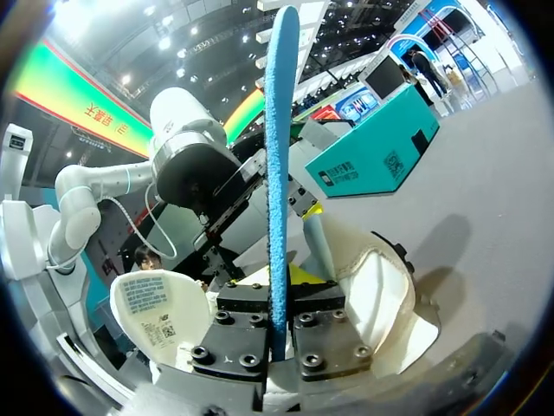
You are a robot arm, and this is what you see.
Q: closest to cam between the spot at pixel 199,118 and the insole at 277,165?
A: insole at 277,165
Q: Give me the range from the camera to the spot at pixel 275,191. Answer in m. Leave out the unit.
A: 0.07
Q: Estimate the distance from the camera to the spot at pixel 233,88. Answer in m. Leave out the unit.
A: 5.64
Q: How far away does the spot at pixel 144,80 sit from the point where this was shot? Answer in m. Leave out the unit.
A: 3.28
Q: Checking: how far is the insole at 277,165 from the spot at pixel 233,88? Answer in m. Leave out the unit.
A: 7.07
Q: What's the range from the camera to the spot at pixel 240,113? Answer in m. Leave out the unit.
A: 6.26
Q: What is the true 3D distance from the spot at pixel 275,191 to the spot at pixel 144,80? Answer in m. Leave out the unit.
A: 6.10
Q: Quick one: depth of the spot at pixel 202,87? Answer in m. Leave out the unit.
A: 4.73
